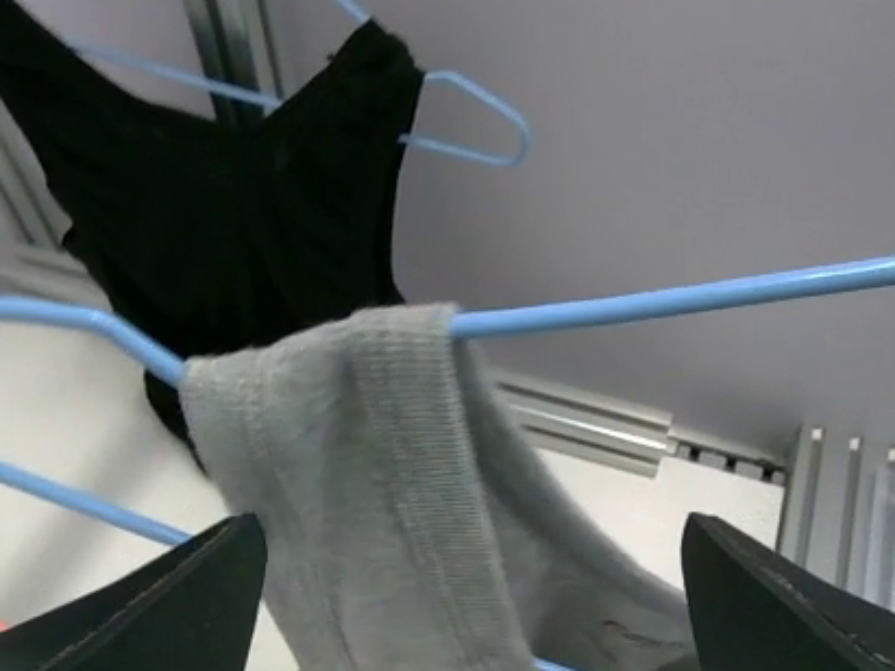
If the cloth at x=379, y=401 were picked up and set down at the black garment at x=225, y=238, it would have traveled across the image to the left.
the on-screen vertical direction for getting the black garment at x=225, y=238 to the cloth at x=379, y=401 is down
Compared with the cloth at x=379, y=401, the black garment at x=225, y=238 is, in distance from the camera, farther.
